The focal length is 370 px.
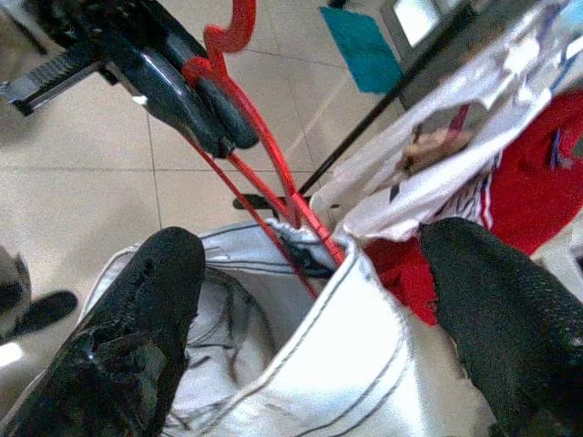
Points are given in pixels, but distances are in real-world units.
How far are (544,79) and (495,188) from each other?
0.145 metres

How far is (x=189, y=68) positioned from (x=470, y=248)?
11.4cm

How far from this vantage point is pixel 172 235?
0.306ft

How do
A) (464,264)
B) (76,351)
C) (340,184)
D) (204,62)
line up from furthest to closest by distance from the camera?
1. (340,184)
2. (204,62)
3. (464,264)
4. (76,351)

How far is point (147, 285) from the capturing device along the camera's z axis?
0.237 ft

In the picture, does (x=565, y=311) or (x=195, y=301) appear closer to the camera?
(x=565, y=311)

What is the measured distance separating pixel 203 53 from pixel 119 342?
11.9 cm

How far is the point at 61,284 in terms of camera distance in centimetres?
76.2

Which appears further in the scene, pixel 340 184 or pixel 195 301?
pixel 340 184

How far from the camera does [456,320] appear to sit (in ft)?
0.286

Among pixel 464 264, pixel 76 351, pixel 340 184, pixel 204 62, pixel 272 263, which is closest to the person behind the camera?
pixel 76 351

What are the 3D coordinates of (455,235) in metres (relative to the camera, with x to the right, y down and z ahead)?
(0.041, 0.006, 0.090)

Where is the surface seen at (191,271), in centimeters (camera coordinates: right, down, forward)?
(-2.5, 1.5, 9.2)

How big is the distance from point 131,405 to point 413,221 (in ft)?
1.807

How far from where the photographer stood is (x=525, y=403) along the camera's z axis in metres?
0.062

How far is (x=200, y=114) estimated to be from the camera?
0.139m

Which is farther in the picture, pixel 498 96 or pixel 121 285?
pixel 498 96

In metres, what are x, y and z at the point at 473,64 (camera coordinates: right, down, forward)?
(0.269, -0.219, 0.538)

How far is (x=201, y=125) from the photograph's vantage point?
0.453 ft

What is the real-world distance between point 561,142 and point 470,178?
11.9 centimetres

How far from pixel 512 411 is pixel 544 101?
1.519 ft

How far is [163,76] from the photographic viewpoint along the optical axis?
0.447ft

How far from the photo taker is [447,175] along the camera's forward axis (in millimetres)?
487
